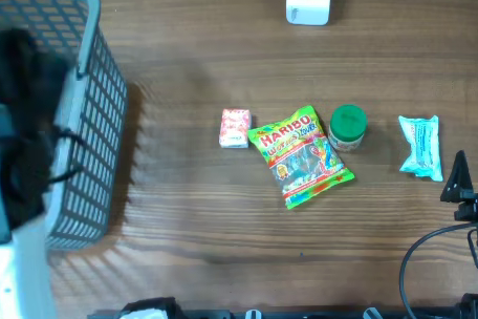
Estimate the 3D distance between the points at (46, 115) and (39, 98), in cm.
4.8
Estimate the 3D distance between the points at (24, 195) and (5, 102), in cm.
7.6
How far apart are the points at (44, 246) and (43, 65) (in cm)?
21.6
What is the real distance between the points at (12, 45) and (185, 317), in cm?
49.7
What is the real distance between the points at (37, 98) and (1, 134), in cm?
11.6
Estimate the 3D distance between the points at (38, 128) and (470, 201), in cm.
55.4
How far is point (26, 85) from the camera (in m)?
0.395
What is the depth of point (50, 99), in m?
0.497
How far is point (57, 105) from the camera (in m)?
0.502
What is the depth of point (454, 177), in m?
0.732
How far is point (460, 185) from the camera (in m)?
0.681
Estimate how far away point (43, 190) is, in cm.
38.4
